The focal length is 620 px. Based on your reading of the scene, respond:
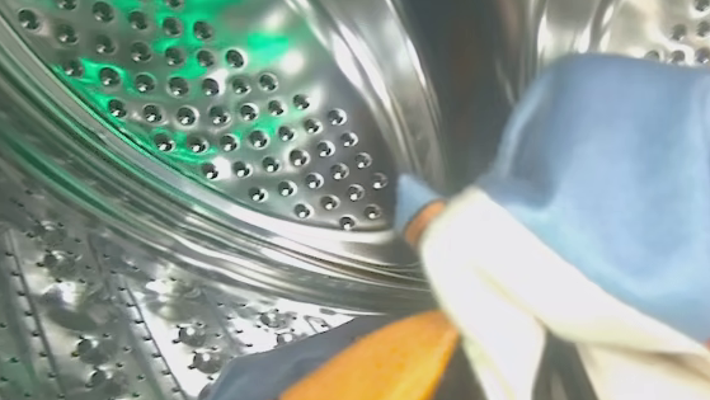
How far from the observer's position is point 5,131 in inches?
14.28

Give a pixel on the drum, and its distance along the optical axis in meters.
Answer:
(139, 65), 0.361 meters

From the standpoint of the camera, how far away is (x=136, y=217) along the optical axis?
0.388 metres

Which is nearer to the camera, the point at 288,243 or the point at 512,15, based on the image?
the point at 512,15

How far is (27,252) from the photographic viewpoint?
0.329 m

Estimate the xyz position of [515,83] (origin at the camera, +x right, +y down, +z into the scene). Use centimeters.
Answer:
(8.2, -6.1, 31.9)

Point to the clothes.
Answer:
(658, 193)

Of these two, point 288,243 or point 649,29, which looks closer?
point 649,29

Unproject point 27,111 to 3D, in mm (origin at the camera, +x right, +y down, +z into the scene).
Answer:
(-162, -44, 371)

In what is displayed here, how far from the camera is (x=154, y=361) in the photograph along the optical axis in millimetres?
321

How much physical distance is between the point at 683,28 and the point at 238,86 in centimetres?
24.1

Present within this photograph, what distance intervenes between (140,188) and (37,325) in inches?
4.17

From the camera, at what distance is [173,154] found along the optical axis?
0.384 metres

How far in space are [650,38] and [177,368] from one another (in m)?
0.293

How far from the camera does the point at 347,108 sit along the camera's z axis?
356 millimetres

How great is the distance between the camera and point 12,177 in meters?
0.348

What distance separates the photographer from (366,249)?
398mm

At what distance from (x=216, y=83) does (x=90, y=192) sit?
0.091m
